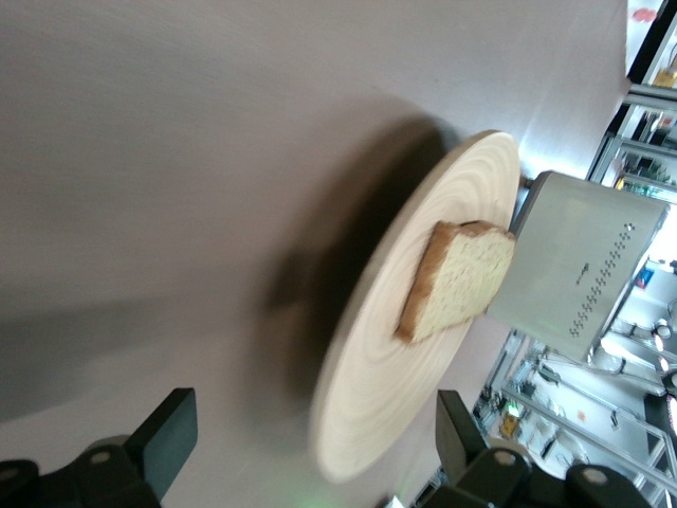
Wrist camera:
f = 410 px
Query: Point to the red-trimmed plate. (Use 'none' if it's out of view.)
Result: none
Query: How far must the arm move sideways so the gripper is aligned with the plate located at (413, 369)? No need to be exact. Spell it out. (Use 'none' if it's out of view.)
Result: eight centimetres to the right
